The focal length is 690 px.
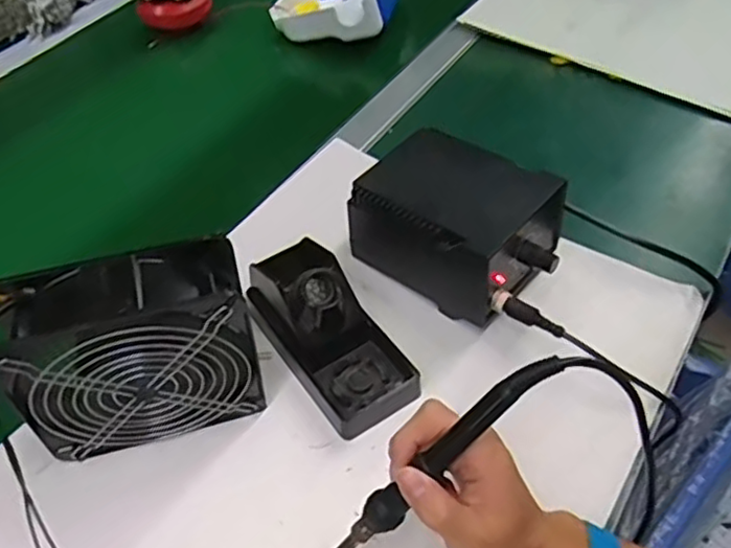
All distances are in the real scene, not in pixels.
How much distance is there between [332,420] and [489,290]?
0.160 metres

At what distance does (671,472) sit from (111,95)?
2.363 feet

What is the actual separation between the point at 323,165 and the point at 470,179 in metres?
0.183

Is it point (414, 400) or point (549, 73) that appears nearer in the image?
point (414, 400)

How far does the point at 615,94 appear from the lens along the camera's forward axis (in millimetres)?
745

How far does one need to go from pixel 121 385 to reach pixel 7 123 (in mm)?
437

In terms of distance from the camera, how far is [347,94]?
84.6 centimetres

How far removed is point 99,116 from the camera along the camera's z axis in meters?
0.765

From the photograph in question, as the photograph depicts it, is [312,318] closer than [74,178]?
Yes

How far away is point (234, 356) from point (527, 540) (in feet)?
0.682

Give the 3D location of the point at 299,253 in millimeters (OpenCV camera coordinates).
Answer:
(-54, -17, 559)

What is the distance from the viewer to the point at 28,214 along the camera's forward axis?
74.2 centimetres

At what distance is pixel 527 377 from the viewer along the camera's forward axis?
34.1cm

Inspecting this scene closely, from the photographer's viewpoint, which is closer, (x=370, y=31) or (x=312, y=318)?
(x=312, y=318)

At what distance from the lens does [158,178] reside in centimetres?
79.4

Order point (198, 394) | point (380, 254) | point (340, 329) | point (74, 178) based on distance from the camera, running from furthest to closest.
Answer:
point (74, 178) → point (380, 254) → point (340, 329) → point (198, 394)

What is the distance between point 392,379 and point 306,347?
69 millimetres

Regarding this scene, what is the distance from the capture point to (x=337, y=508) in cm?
46.4

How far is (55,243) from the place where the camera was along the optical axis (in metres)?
0.755

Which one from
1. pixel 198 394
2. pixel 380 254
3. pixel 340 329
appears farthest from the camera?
pixel 380 254

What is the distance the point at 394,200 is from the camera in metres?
0.539

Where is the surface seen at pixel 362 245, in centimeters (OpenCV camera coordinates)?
(-0.3, -2.5, 58.8)

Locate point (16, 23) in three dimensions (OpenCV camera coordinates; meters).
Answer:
(-0.424, -0.304, 0.824)
